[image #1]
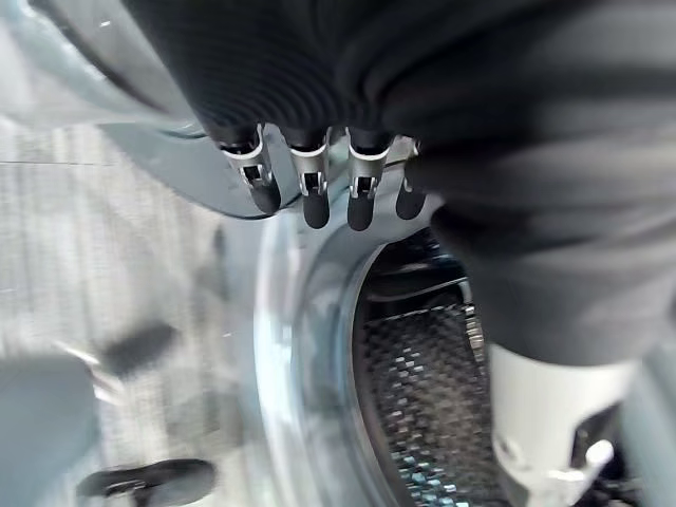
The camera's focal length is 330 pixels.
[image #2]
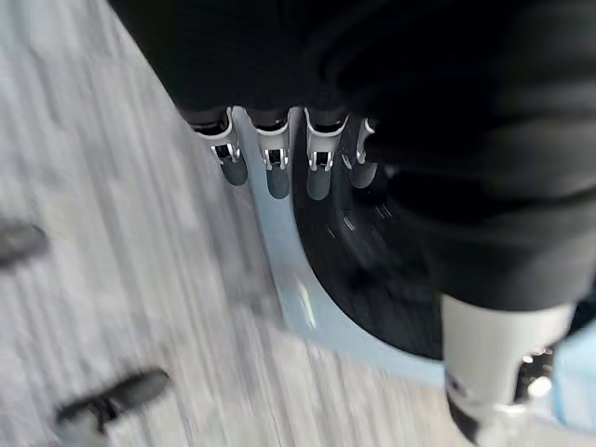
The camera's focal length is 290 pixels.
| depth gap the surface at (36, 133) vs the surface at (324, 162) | 32.4 cm |
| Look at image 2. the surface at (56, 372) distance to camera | 48.6 cm |
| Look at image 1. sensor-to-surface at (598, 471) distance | 15.3 cm |
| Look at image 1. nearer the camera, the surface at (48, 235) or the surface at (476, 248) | The surface at (476, 248) |
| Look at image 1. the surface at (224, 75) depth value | 7.7 cm |
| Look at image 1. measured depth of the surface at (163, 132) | 27.6 cm |
